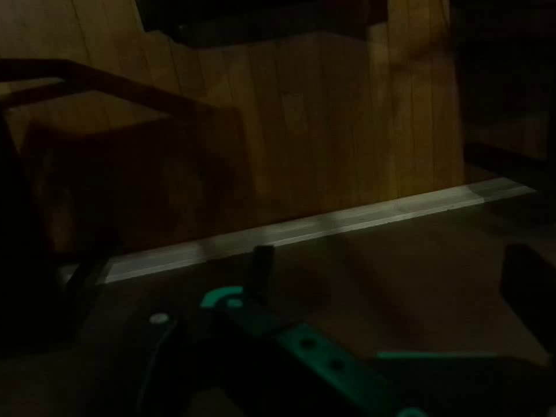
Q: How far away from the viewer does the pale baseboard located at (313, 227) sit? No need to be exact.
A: 40 inches
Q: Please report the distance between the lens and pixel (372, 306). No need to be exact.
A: 29 inches
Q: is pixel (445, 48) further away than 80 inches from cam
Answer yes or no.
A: no
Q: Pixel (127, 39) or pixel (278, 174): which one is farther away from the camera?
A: pixel (278, 174)
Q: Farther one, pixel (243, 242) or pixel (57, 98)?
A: pixel (243, 242)
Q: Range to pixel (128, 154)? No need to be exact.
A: 36 inches
